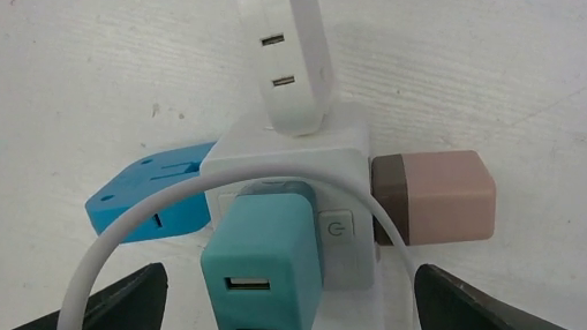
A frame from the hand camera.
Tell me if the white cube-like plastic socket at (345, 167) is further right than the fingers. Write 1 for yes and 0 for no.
1

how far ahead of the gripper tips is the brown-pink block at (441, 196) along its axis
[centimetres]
3.5cm ahead.

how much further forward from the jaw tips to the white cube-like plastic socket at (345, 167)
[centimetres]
That'd be 3.3cm.

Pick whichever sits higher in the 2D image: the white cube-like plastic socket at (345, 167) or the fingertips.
The white cube-like plastic socket at (345, 167) is higher in the 2D image.

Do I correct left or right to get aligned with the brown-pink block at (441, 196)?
I'm going with right.

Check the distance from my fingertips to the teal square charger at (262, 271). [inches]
1.0in.

